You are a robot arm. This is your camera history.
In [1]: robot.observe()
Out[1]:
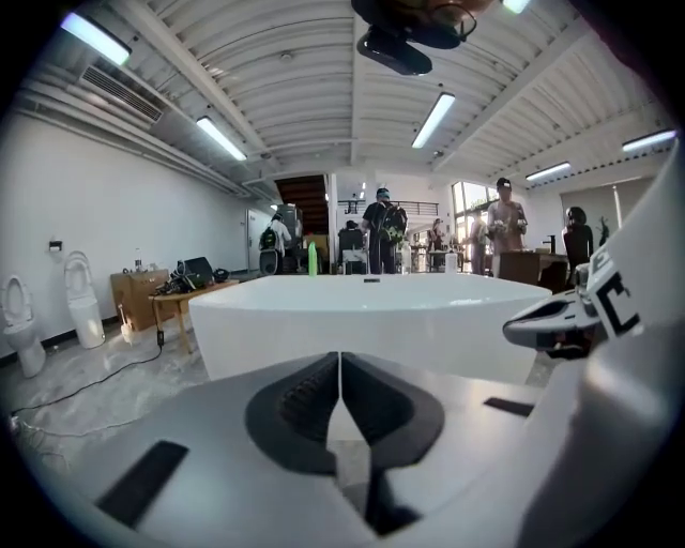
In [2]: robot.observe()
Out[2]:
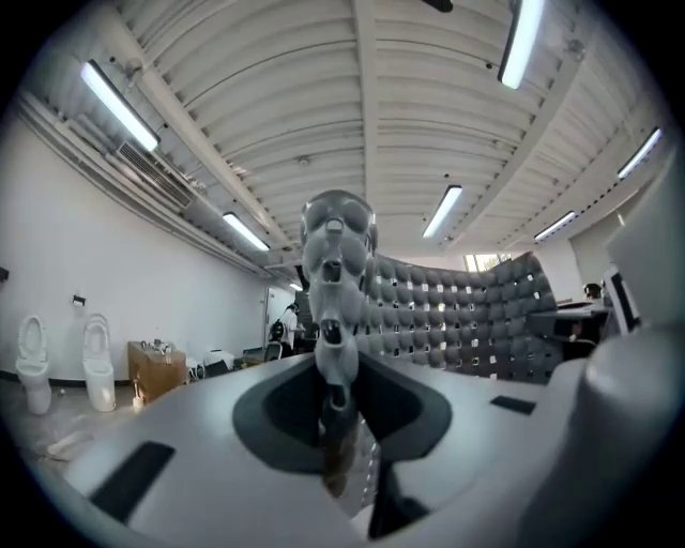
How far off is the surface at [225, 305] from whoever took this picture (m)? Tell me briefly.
3.10 meters from the camera.
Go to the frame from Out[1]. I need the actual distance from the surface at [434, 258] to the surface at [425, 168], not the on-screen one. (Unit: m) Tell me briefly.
Best guess: 2.04 meters.
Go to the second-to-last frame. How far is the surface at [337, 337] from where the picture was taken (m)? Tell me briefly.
Depth: 0.41 meters.
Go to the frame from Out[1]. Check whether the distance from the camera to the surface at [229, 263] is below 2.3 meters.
nope
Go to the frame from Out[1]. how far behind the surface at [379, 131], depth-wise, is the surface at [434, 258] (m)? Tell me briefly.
1.07 meters.
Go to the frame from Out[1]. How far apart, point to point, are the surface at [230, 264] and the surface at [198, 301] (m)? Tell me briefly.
Best guess: 4.00 meters.
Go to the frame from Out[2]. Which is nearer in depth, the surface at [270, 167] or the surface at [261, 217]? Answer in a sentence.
The surface at [270, 167] is closer to the camera.
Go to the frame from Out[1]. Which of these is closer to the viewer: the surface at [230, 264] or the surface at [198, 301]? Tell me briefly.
Closer: the surface at [198, 301]
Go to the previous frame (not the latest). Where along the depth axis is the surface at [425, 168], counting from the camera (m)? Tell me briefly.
2.99 meters or so.
